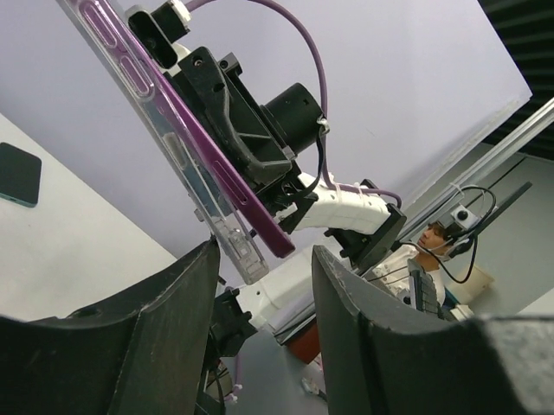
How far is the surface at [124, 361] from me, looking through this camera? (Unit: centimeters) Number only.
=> 6.0
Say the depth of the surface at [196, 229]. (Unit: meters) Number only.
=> 0.854
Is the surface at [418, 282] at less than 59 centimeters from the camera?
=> no
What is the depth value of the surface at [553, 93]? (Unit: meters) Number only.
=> 2.868
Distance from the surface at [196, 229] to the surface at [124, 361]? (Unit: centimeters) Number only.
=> 81.2
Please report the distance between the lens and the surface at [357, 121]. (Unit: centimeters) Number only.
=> 83.8
